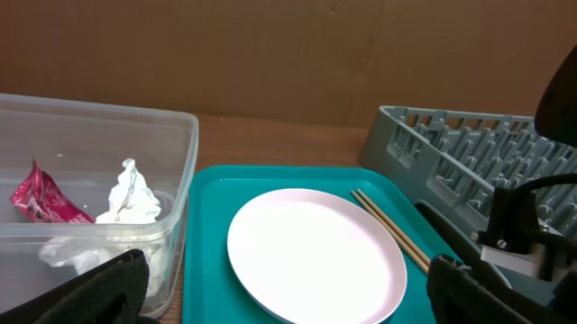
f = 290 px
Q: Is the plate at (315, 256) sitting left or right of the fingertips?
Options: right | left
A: right
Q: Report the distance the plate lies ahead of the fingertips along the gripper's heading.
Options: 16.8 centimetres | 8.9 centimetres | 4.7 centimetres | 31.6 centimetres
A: 16.8 centimetres
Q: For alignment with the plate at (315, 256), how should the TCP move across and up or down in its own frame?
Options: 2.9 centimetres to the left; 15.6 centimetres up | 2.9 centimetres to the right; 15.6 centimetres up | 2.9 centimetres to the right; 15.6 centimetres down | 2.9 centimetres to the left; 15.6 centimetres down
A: 2.9 centimetres to the right; 15.6 centimetres down
